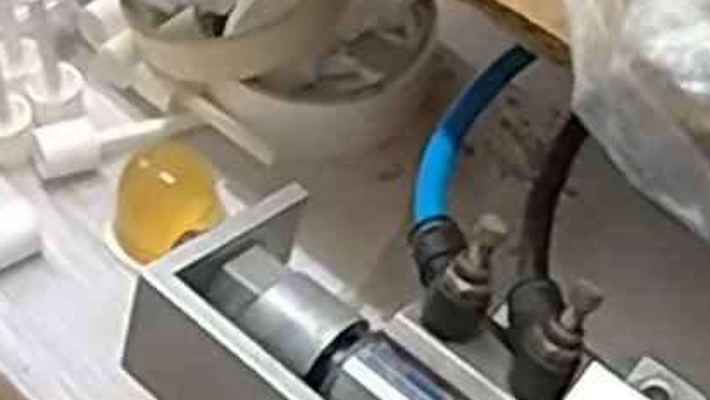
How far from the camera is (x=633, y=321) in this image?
383 mm

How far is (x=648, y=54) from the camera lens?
0.29 meters

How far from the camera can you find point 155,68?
18.49 inches

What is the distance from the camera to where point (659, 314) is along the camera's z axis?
1.243 ft

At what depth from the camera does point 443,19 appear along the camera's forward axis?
474 millimetres

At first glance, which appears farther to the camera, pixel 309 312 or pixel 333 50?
pixel 333 50

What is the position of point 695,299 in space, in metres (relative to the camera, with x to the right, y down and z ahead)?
(0.097, 0.028, 0.374)

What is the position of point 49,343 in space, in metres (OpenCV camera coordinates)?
(-0.100, 0.047, 0.428)

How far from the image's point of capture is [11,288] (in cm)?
43.8

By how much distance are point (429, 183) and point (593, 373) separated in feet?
0.27

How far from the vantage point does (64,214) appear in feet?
1.50

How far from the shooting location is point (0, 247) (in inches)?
17.02

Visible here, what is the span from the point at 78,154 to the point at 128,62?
0.04m

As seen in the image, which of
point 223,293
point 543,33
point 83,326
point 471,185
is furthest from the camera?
point 471,185

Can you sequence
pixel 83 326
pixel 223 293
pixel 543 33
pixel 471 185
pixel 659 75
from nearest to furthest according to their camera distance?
pixel 659 75 < pixel 543 33 < pixel 223 293 < pixel 83 326 < pixel 471 185

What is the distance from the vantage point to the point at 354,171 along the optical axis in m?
0.46

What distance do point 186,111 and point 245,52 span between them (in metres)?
0.04

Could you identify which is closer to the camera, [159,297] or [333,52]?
[159,297]

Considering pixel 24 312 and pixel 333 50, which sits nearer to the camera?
pixel 24 312

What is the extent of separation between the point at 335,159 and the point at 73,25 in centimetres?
11.9

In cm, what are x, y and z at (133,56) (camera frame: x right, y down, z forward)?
(-8.1, -5.3, 47.6)

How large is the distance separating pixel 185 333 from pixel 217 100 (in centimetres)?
15.3
